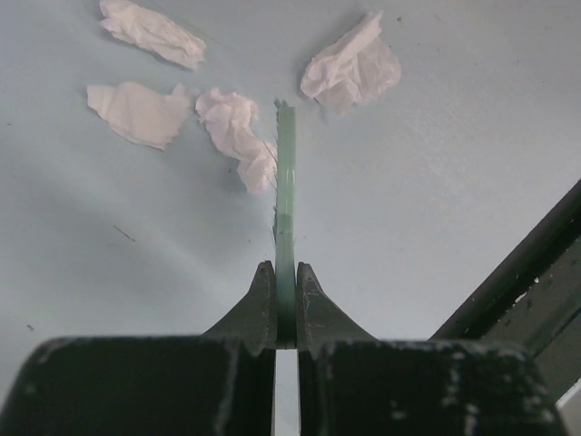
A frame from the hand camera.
Depth of the spot at pixel (536, 93) from the viewer? Use a full sentence. In camera coordinates, the spot at pixel (536, 93) has a depth of 34.8 centimeters.
How far away does the spot at pixel (473, 145) sit from the point where this was shot? Use a full sentence. From the lens, the spot at pixel (473, 145) is about 35.2 centimeters away.
So how far away from us is the spot at pixel (466, 294) in this picture? Use a full sentence. The spot at pixel (466, 294) has a depth from the camera of 37.5 centimeters.
What is the distance between the camera and the spot at pixel (370, 168)? Use a full sentence. The distance between the lens and the spot at pixel (370, 168) is 35.0 centimeters.
